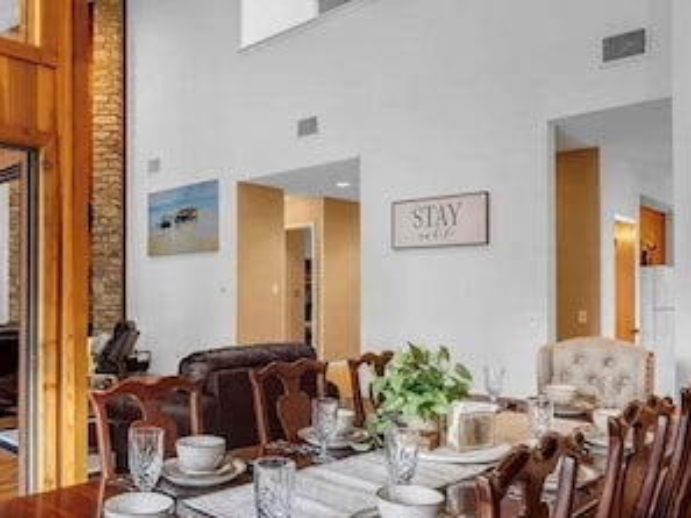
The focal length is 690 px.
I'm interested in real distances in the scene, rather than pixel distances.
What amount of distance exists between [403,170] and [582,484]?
4.59 m

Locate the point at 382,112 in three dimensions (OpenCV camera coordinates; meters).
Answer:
(0.30, -1.32, 6.45)

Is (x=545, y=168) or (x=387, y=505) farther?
(x=545, y=168)

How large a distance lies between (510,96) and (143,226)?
502 centimetres

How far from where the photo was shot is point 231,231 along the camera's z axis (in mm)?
7646

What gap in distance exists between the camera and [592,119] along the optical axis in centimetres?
550

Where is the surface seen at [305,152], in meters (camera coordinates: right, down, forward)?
(-0.44, -1.07, 7.02)

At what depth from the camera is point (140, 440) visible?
158cm

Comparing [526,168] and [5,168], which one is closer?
[5,168]

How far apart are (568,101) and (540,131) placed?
281 mm

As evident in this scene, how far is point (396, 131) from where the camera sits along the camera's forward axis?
20.9 ft

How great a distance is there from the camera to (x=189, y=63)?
8233 millimetres

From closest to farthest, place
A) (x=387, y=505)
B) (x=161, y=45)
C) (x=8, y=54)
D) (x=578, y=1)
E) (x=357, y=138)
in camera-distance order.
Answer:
(x=387, y=505) → (x=8, y=54) → (x=578, y=1) → (x=357, y=138) → (x=161, y=45)

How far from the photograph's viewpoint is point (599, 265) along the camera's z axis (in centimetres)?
662

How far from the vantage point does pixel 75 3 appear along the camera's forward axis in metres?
3.21

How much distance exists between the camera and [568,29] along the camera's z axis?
5.49 metres

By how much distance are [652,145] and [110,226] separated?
634 centimetres

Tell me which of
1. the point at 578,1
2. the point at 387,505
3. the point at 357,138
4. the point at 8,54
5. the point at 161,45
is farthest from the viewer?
the point at 161,45

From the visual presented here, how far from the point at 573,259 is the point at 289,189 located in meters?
3.20

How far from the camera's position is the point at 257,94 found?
7474 mm

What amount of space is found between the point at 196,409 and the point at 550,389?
5.15ft

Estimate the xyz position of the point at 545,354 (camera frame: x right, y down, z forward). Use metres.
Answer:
(1.07, 0.53, 3.95)
